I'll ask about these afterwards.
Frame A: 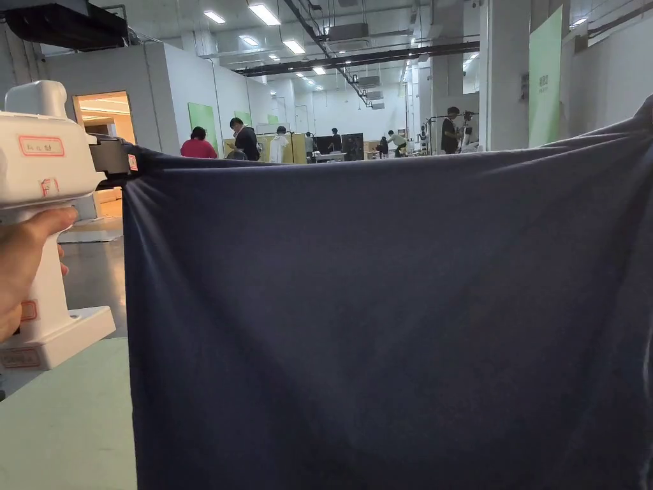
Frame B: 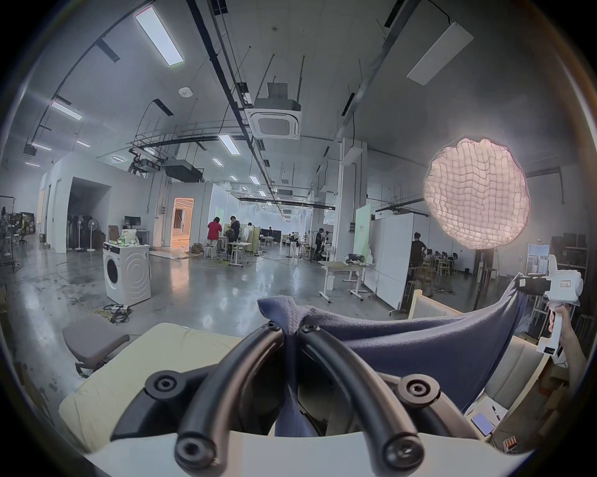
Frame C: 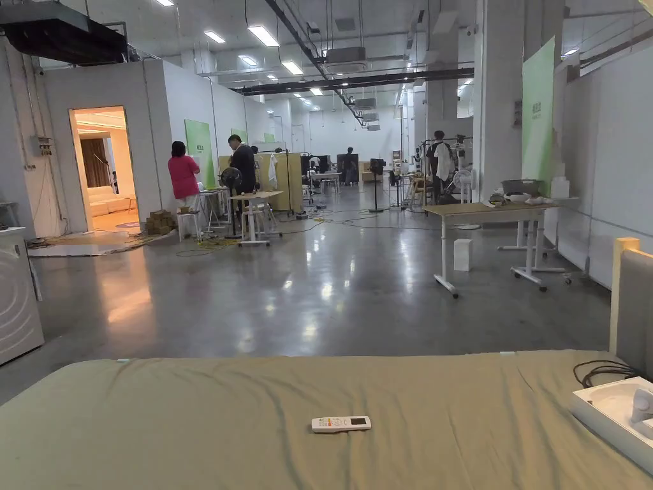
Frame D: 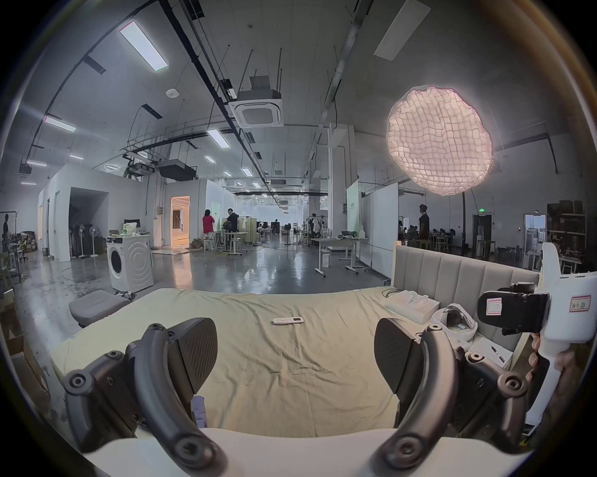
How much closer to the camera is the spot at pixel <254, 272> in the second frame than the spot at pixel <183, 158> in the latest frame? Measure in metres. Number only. 0.99
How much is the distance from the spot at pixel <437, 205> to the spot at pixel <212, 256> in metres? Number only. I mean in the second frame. 6.52
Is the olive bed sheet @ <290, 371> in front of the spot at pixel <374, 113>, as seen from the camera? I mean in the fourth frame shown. yes
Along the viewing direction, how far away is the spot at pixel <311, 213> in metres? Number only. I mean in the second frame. 7.62
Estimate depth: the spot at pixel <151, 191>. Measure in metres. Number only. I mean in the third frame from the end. 5.54
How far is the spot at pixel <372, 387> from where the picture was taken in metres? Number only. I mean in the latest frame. 0.40
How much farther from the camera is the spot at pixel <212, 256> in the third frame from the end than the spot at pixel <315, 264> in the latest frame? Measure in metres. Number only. 1.43
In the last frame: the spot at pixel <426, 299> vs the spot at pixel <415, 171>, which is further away spot at pixel <415, 171>
